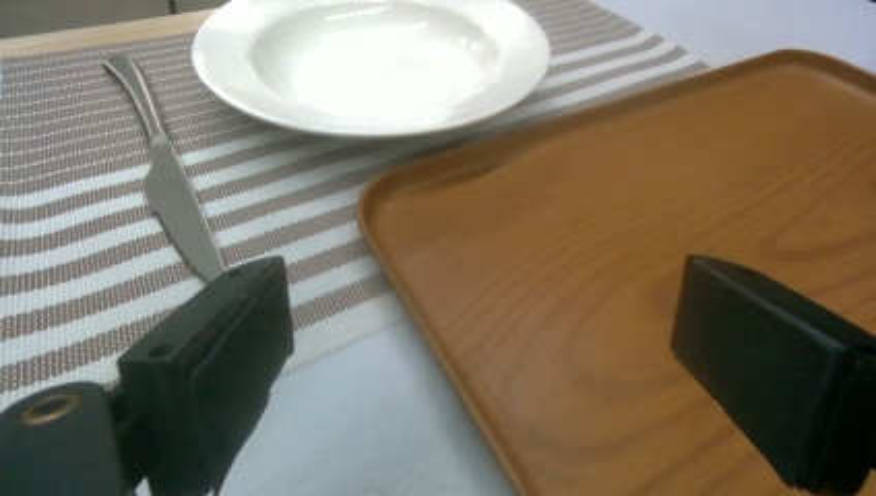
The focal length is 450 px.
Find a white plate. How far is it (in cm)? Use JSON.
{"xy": [341, 67], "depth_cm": 29.8}
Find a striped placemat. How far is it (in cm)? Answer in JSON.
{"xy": [96, 273], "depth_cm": 19.0}
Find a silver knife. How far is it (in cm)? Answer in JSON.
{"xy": [172, 199], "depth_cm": 21.8}
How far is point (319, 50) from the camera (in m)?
0.306
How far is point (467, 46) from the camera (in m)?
0.309
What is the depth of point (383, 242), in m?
0.206
